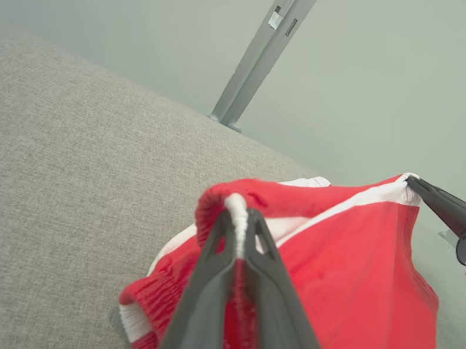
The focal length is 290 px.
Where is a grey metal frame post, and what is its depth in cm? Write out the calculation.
Position in the image: (247, 78)
Endpoints: (247, 49), (273, 65)
Apparent size = √((273 − 247)² + (65 − 49)²) = 31 px
Real size ≈ 6.7 cm
Distance from the camera = focal length × real size / apparent size = 290 × 6.7 / 31 = 62.7 cm
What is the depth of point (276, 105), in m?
0.703
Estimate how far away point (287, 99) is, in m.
0.694
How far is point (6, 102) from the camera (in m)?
0.198
